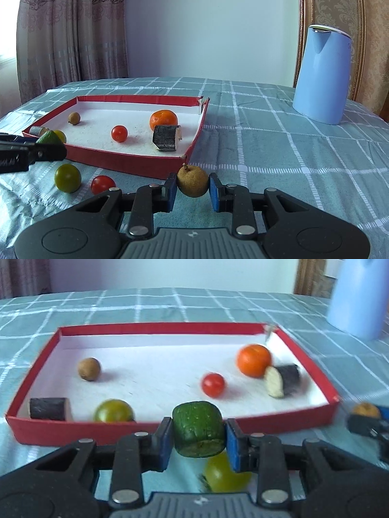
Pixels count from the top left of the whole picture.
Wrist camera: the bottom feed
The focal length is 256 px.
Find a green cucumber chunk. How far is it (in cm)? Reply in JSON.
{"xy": [198, 433], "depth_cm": 12.8}
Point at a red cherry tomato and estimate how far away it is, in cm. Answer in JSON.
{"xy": [213, 384], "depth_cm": 26.0}
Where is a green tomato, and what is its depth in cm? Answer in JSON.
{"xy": [114, 411], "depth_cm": 19.2}
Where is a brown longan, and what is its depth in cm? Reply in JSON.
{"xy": [89, 369], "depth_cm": 26.0}
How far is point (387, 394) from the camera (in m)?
0.296
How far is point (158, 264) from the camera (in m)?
1.101
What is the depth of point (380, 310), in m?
0.462
